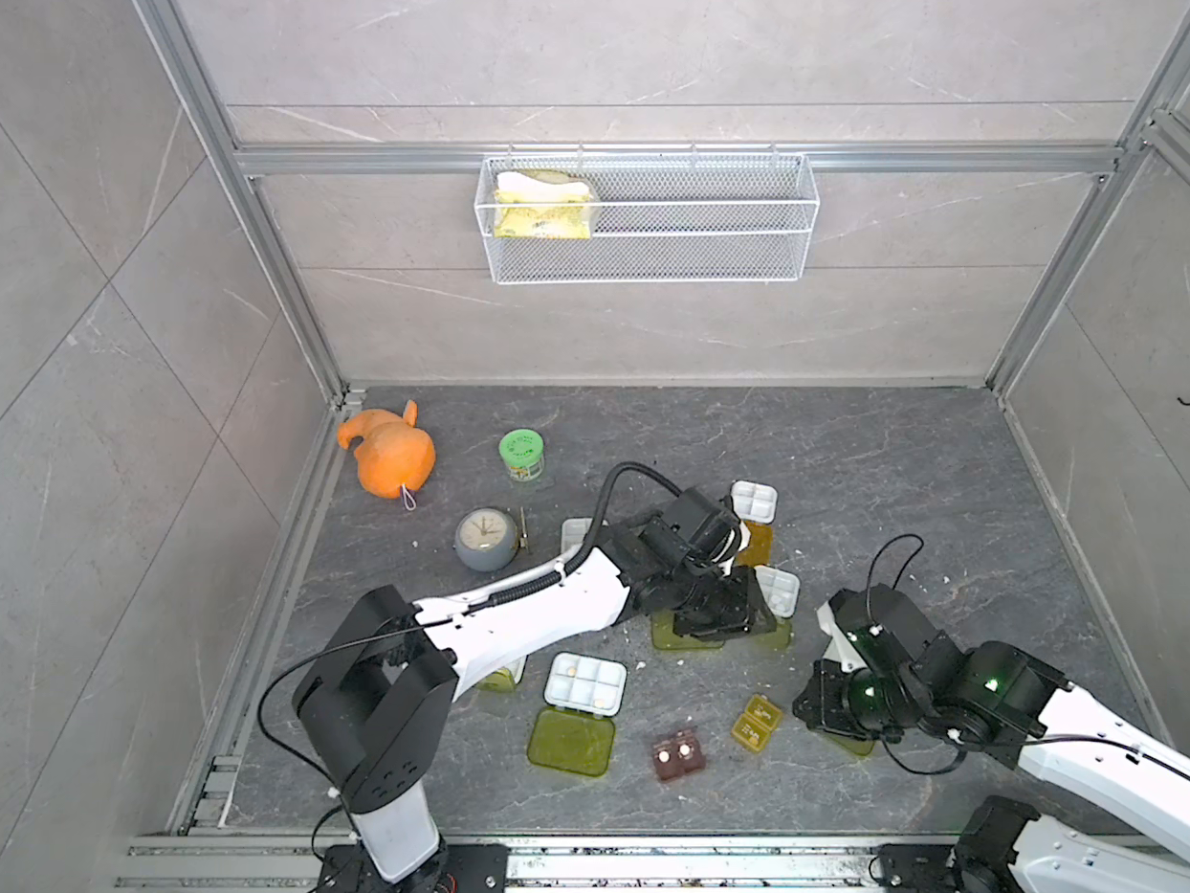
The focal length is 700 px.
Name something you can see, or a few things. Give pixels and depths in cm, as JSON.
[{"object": "green lidded round jar", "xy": [521, 450], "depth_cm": 107.6}, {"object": "orange plush toy", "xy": [394, 455], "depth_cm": 103.0}]
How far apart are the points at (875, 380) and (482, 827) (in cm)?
95.1
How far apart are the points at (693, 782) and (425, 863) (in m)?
0.317
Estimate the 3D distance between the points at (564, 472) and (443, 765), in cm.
45.4
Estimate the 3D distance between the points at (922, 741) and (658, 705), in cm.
32.4
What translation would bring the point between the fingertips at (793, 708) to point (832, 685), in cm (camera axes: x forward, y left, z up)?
-8.6, -1.9, 5.5
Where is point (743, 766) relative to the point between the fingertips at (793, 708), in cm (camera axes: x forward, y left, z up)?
6.5, 4.5, -9.3
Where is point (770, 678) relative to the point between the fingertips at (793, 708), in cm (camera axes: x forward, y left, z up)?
12.5, 0.1, -0.8
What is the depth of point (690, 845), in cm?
78.3
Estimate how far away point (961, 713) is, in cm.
54.0
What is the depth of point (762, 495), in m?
1.070
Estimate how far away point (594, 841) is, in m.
0.783
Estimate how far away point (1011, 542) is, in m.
1.031
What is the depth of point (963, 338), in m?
1.202
